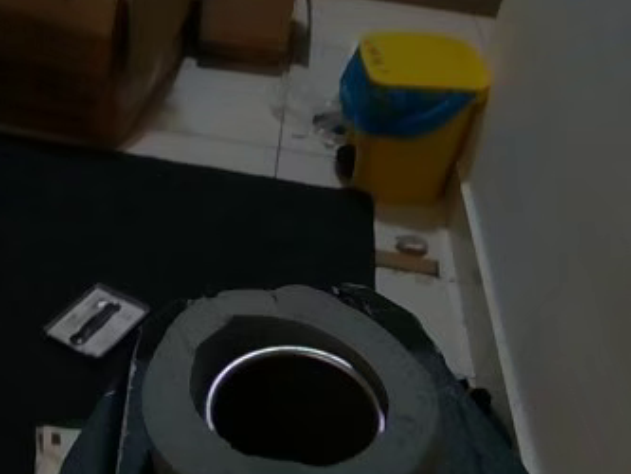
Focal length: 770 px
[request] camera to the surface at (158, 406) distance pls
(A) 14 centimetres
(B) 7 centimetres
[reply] B
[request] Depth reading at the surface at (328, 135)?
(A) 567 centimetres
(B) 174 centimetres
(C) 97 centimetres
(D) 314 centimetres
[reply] B
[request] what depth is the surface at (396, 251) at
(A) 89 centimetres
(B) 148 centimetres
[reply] B
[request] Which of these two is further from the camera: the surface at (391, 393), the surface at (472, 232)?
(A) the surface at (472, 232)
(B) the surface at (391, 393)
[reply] A
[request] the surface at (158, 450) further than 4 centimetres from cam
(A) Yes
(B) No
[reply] A
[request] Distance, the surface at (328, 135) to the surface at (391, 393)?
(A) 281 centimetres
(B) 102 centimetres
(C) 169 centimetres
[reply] C
